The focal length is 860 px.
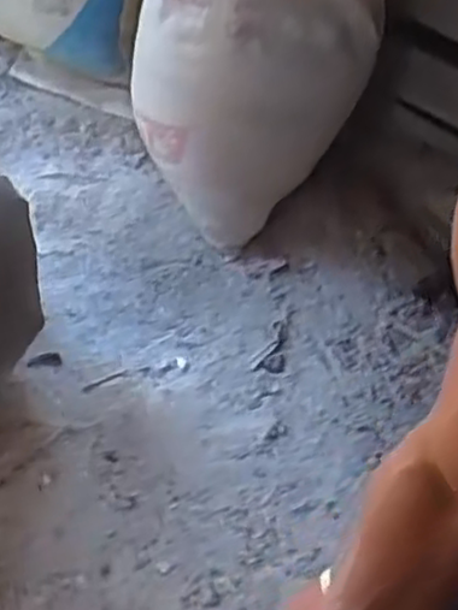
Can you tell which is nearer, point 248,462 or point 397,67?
point 248,462

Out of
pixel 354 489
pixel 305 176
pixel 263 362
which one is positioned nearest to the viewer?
pixel 354 489

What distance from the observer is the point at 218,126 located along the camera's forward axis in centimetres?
135.8

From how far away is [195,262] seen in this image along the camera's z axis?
57.69 inches

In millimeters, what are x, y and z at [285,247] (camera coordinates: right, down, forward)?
(96, -100, 1484)

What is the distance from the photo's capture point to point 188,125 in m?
1.344

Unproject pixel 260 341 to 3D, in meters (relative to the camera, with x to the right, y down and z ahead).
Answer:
(0.050, 0.057, 1.367)

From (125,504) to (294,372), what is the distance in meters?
0.334

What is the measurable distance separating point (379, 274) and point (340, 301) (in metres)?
0.088

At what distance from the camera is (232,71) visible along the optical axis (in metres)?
1.305

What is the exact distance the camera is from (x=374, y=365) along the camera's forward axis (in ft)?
4.394

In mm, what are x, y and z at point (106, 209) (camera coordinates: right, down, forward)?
(-219, -170, 1514)

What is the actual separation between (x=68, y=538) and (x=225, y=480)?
0.228 m

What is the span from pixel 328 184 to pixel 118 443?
0.641 m

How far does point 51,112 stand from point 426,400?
2.939 feet

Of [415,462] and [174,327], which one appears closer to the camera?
[415,462]

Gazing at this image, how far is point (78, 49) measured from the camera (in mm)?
1636

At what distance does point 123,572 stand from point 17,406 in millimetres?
295

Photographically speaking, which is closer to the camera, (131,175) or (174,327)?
(174,327)

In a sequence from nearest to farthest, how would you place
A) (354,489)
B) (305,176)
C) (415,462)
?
(415,462)
(354,489)
(305,176)

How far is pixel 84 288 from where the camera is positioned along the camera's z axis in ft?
4.677

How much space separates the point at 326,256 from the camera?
1475 millimetres

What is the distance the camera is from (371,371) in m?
1.331
